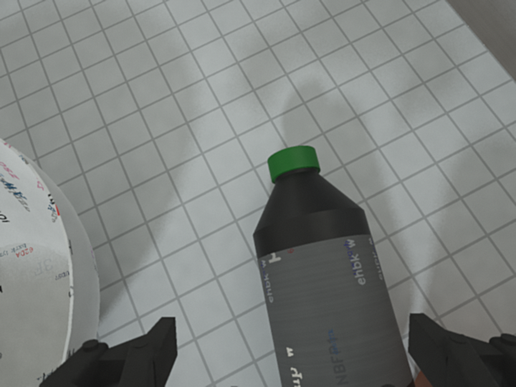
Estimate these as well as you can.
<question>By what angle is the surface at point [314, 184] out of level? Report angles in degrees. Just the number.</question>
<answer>39</answer>
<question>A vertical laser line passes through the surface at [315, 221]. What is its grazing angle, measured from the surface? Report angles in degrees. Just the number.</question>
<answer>88</answer>
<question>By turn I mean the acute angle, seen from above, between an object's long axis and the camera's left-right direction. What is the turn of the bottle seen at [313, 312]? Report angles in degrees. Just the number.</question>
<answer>79</answer>
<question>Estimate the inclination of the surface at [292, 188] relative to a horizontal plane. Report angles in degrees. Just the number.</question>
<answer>38</answer>
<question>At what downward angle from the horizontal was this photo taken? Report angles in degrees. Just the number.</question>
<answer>74</answer>
